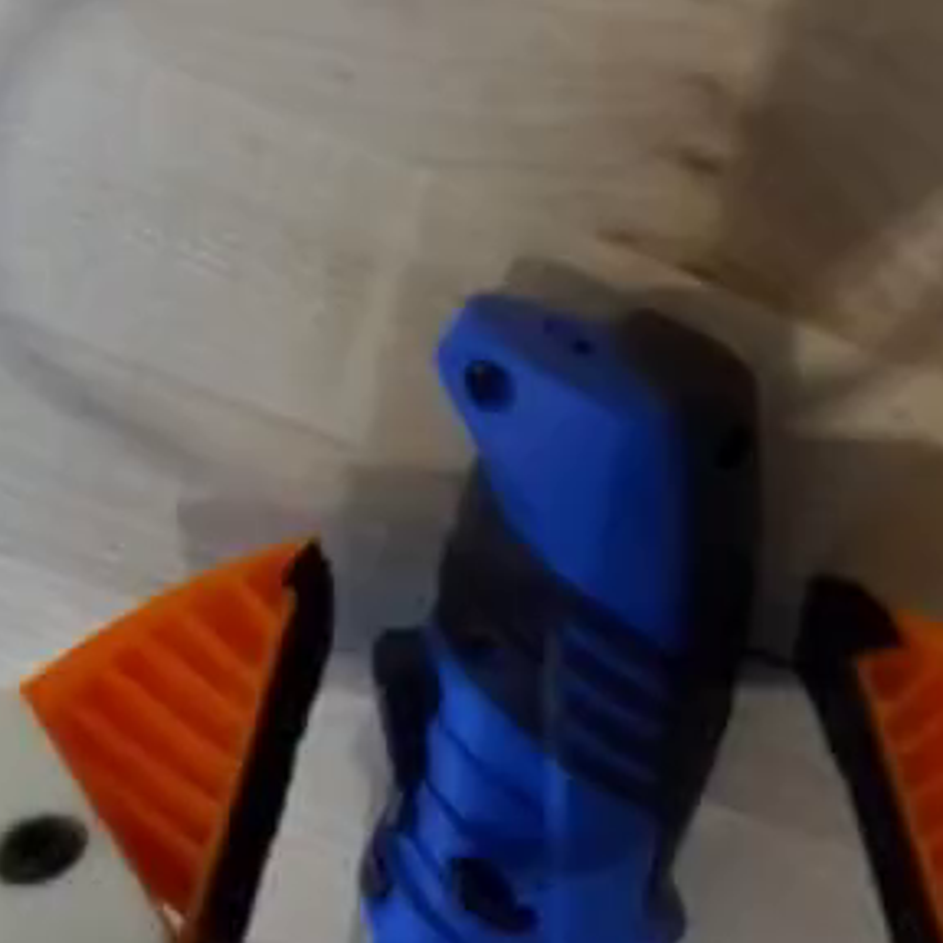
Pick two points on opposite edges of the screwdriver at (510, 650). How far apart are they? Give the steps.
True span ≈ 5.7 cm
Endpoints: (386, 634), (736, 681)
Span in the image = √((736 − 386)² + (681 − 634)²) = 353 px
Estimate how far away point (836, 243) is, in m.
0.170
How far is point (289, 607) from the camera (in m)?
0.185
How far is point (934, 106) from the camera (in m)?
0.159
